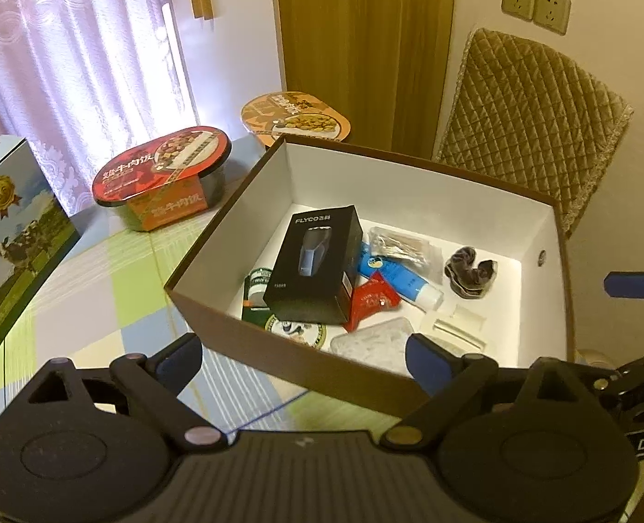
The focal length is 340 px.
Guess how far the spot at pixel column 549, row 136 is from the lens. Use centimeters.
59.2 centimeters
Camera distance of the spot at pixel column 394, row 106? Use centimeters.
78.5 centimeters
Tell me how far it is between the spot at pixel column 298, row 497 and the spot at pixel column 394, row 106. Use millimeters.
872 millimeters
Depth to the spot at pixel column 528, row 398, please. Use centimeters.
6.8 centimeters
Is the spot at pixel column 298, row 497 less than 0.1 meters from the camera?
Yes
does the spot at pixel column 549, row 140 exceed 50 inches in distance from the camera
No
